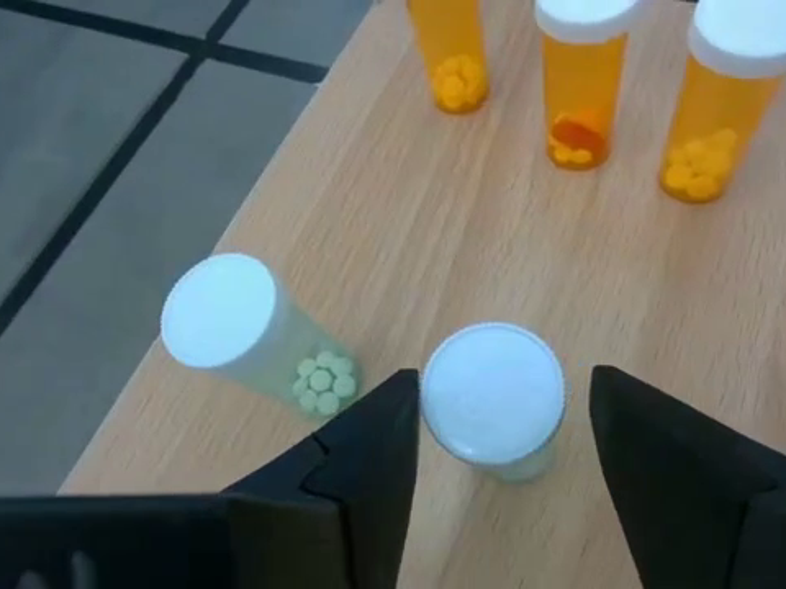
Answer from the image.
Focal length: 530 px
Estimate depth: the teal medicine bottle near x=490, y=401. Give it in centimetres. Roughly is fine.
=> approx. 9 centimetres
